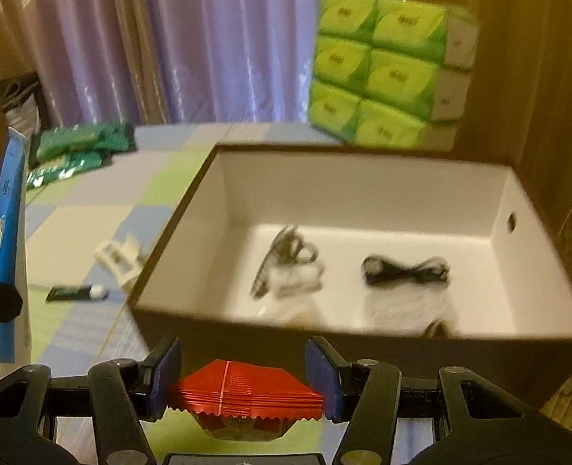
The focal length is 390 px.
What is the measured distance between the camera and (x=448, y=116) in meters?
0.538

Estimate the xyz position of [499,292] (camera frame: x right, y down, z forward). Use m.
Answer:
(0.240, 0.063, 0.398)

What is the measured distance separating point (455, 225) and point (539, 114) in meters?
0.457

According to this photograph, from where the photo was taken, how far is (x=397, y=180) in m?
0.436

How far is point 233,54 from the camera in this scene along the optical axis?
1470 mm

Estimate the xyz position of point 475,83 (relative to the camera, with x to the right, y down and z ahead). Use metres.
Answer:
(0.363, -0.282, 0.662)

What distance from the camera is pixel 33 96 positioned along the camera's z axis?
141.3cm

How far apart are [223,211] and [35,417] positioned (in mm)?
423

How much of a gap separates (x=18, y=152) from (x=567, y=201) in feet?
3.404

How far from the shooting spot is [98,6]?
1.280 m

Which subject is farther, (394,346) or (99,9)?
(99,9)

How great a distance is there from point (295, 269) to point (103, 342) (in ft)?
0.704

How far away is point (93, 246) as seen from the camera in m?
0.491

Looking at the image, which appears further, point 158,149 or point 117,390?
point 158,149

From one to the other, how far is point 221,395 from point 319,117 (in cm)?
64.2

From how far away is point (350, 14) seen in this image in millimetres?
571

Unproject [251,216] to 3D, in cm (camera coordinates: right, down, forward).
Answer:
(-4.2, -2.0, 49.9)

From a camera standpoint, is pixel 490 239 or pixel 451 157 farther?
pixel 490 239

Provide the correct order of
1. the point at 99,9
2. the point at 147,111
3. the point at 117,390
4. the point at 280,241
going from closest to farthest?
the point at 117,390
the point at 280,241
the point at 99,9
the point at 147,111

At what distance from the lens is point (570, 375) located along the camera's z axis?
235 millimetres

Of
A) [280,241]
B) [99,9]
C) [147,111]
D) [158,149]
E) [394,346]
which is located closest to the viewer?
[394,346]

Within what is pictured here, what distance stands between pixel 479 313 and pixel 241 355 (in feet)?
0.859

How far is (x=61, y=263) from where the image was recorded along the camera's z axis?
0.466 m
